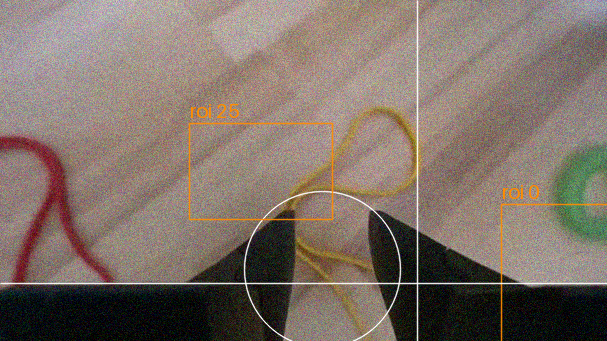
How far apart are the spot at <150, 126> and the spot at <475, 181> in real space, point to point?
Around 15.3 centimetres.
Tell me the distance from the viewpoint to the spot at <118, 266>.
Around 11.7 centimetres.
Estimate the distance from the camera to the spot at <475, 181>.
Around 15.3 centimetres.
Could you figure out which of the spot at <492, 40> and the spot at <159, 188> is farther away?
The spot at <492, 40>.
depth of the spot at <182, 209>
Around 12.4 centimetres.
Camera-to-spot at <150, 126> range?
Around 12.6 centimetres.
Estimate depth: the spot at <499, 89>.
Around 16.3 centimetres.
